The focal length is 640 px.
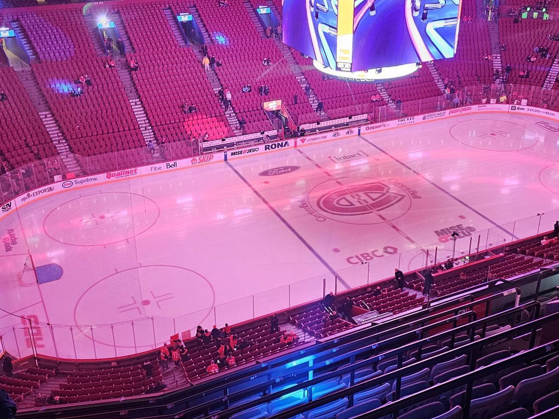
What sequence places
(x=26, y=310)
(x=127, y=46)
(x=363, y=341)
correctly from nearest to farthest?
(x=363, y=341)
(x=26, y=310)
(x=127, y=46)

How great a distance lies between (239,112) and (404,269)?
12.2 meters

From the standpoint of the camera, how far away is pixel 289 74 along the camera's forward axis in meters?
29.1

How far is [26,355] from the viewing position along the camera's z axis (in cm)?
1507

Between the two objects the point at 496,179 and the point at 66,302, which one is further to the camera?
the point at 496,179

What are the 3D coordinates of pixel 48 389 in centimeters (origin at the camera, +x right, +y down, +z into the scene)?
(-451, 351, 1283)

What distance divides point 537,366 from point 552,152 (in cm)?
2103

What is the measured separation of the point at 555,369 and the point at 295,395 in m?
4.13

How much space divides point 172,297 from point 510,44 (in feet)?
77.2

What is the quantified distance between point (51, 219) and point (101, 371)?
8.55m

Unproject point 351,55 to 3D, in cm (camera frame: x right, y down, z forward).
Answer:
(187, -399, 1623)

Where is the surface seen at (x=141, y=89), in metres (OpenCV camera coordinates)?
(-5.74, -5.02, 26.85)

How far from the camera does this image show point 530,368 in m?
5.56

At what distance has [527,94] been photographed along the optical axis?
2895cm

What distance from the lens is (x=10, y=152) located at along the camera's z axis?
902 inches

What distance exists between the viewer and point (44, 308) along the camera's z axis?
1651 cm

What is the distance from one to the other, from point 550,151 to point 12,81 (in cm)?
2132

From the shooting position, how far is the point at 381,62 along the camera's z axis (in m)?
16.8

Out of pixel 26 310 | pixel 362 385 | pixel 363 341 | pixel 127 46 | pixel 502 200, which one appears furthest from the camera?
pixel 127 46

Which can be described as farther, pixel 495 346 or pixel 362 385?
pixel 495 346

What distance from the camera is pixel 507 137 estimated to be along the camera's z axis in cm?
2617

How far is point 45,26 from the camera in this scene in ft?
90.4

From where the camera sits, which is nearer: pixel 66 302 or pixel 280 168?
pixel 66 302
